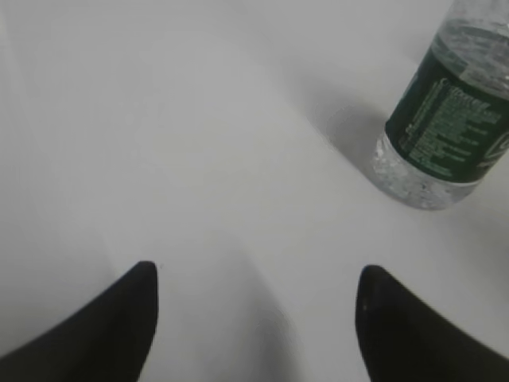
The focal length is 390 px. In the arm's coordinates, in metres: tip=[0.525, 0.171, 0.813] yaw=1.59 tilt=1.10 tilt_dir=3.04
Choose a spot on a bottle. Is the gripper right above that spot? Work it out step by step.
Bottle: at (447, 123)
Spot straight below the gripper: (249, 313)
Gap right in the picture ~ 0.072 m
Gap up in the picture ~ 0.069 m
Picture right, in the arm's axes = (cos(yaw), sin(yaw)) = (cos(1.59), sin(1.59)) = (-0.019, 1.000)
Picture up, in the arm's axes = (-sin(yaw), cos(yaw)) = (-1.000, -0.019)
Move = gap right * picture right + gap up * picture up = 0.072 * (-0.019, 1.000) + 0.069 * (-1.000, -0.019) = (-0.070, 0.071) m
Target = tip + move = (0.525, 0.171) + (-0.070, 0.071) = (0.455, 0.242) m
Length of the move = sqrt((-0.070)**2 + 0.071**2) = 0.100 m
Lined up (within 0.02 m)? 0.100 >= 0.02, so no
